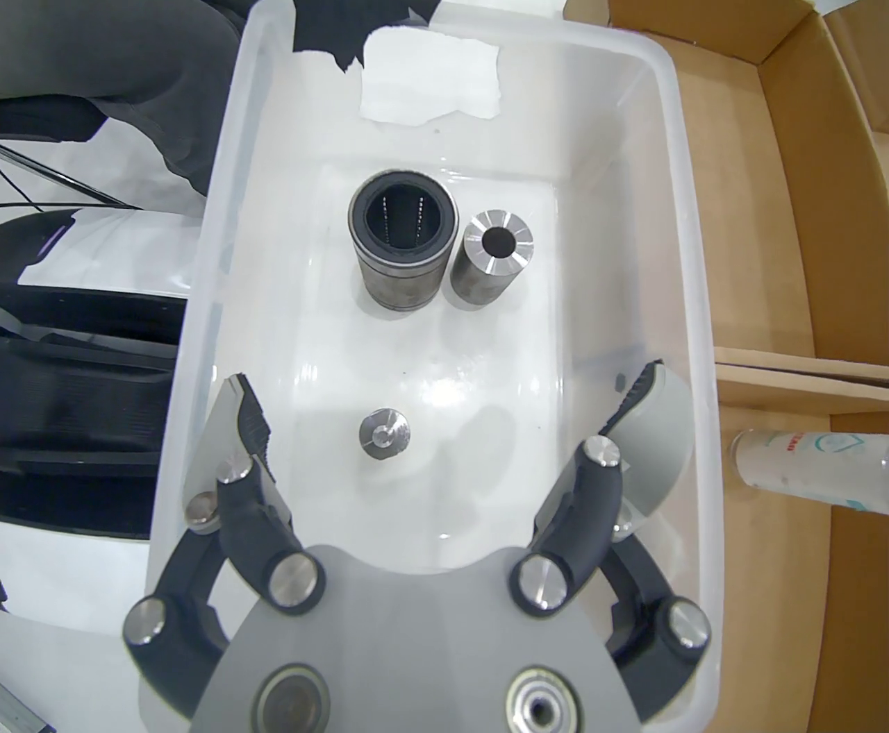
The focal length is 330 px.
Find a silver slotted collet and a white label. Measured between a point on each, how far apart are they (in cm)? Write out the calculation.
Silver slotted collet: at (492, 256), depth ≈ 17.5 cm
White label: at (429, 80), depth ≈ 17.2 cm
Offset in the image plane ≈ 10.1 cm
Depth offset = 17.5 − 17.2 = 0.3 cm
Straight-line distance = √(offset in the image plane² + depth offset²) = √(10.1² + 0.3²) = 10.1 cm
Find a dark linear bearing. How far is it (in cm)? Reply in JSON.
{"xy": [403, 236], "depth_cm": 18.5}
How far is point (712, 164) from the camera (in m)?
0.26
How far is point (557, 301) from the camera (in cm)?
22.9
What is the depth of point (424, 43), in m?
0.15
